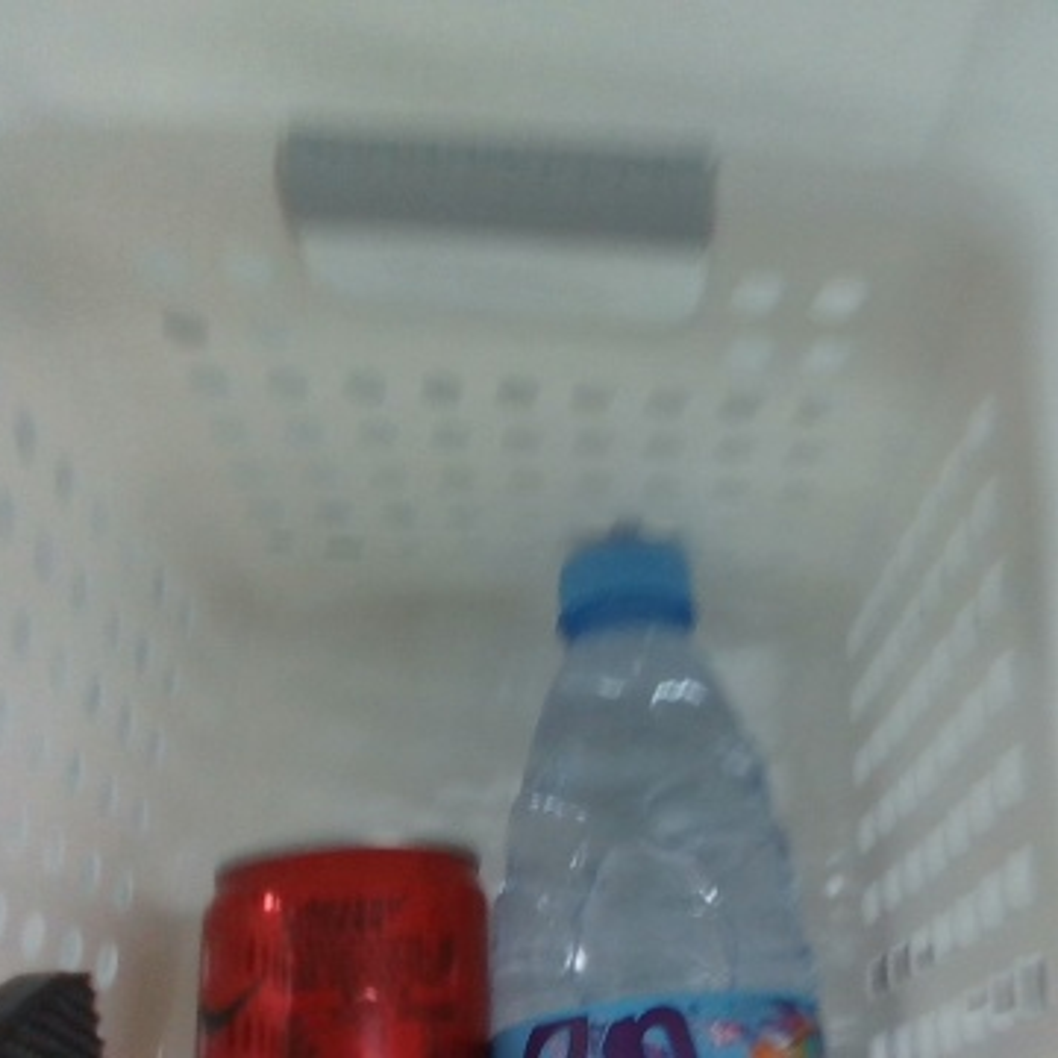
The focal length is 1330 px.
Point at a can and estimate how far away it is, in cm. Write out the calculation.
Location: (345, 936)
Endpoints: (201, 950), (489, 950)
Size in the image = 489 - 201 = 288 px
Real size ~ 5.4 cm
Depth = focal length * real size / size in the image = 1330 * 5.4 / 288 = 24.9 cm
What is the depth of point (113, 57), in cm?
24.4
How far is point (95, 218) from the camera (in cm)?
22.9
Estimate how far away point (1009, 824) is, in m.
0.221
